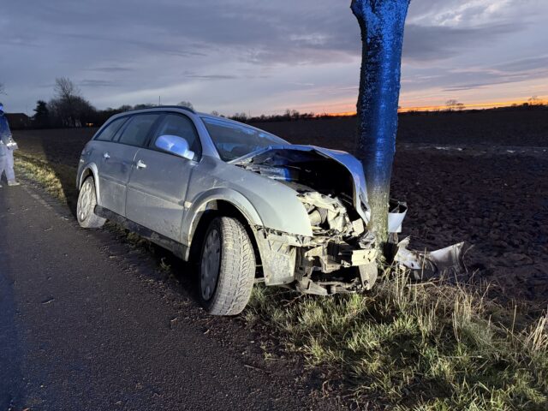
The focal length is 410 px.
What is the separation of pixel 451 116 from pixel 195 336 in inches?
2599

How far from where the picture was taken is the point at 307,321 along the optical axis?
3.24 metres

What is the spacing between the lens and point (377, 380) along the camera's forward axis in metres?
2.58

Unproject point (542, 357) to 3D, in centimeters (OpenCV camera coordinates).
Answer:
(173, 98, 262)

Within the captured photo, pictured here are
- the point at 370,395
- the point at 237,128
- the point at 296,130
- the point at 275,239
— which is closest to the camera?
the point at 370,395

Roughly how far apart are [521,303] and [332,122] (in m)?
58.4

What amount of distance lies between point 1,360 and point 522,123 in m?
45.0

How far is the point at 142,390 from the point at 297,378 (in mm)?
987

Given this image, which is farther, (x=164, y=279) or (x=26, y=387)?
(x=164, y=279)

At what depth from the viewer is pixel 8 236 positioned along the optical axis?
5527 millimetres

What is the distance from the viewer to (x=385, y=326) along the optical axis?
10.1ft

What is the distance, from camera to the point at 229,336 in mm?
3189

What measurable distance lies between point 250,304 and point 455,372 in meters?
1.76

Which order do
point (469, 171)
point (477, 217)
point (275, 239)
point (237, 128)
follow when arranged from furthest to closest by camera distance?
1. point (469, 171)
2. point (477, 217)
3. point (237, 128)
4. point (275, 239)

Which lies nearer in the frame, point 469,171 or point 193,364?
point 193,364

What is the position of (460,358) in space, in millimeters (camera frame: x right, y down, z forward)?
(1221, 1002, 2666)

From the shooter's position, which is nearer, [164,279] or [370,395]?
[370,395]

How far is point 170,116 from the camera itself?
15.3 ft

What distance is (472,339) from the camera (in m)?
2.90

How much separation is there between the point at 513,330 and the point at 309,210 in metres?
1.83

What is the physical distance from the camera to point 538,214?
7.65 metres

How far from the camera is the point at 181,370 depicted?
8.99 feet

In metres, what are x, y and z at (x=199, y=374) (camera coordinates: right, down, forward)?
(-0.50, 1.12, 2.70)
